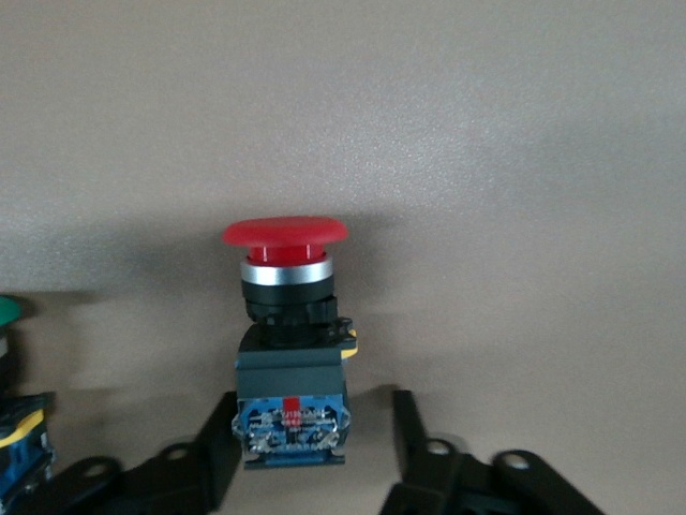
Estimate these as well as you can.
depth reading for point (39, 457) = 15.2 centimeters
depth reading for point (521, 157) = 15.4 centimeters
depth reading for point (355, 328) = 15.9 centimeters
